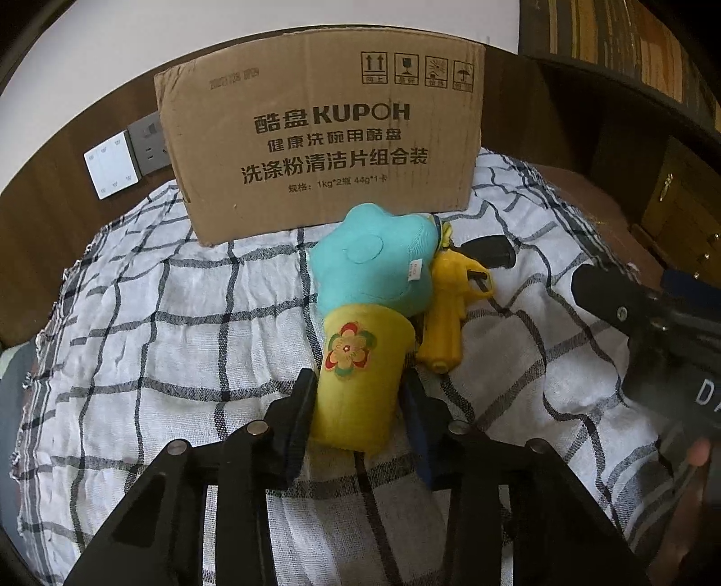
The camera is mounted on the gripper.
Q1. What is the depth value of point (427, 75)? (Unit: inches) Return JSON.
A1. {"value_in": 5.2}

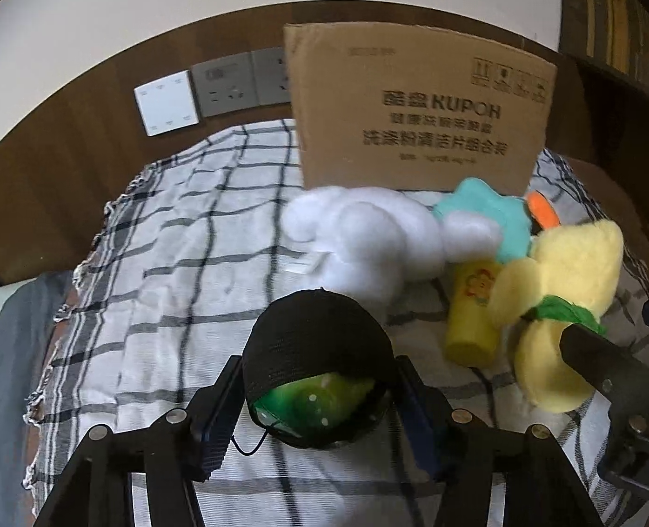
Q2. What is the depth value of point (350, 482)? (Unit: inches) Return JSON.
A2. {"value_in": 4.1}

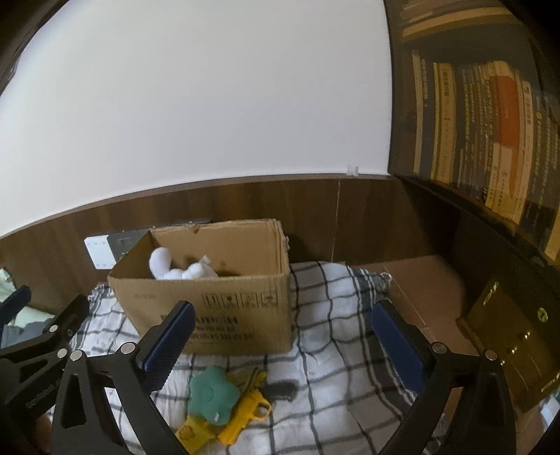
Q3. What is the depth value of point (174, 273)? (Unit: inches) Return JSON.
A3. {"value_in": 11.3}

